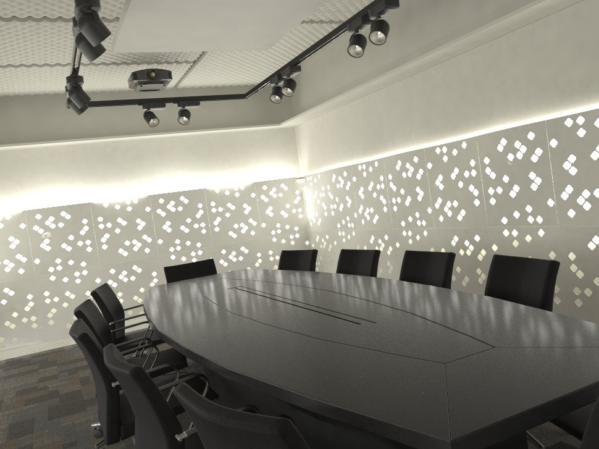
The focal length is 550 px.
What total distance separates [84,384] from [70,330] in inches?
82.3

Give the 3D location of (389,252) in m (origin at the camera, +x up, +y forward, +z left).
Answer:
(-0.27, 5.19, -0.86)

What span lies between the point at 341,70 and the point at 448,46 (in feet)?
6.40

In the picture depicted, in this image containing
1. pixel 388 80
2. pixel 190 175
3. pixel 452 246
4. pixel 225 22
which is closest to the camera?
pixel 225 22

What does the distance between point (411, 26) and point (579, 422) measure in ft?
11.7

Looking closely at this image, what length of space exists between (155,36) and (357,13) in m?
1.12

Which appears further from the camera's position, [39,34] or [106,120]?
[106,120]

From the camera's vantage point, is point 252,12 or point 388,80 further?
point 388,80

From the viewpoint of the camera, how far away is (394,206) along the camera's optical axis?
197 inches

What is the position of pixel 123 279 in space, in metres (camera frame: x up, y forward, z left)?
(-0.58, 5.84, 1.87)

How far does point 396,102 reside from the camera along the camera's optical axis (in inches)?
187

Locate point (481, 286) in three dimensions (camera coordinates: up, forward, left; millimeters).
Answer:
(-457, 4038, -1346)

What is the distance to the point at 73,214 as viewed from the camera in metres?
5.50

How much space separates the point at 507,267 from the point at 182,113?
9.63 feet

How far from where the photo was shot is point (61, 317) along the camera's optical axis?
17.9 ft

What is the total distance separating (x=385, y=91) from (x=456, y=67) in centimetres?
93

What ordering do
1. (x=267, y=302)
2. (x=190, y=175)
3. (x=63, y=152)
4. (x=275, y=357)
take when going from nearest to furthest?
(x=275, y=357) → (x=267, y=302) → (x=63, y=152) → (x=190, y=175)

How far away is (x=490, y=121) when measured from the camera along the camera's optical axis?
380cm

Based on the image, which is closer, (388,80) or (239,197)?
(388,80)

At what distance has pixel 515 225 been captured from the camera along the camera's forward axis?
367cm

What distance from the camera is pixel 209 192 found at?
6095 millimetres

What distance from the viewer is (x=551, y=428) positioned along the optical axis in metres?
2.38

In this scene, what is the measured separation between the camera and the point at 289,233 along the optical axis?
21.4ft
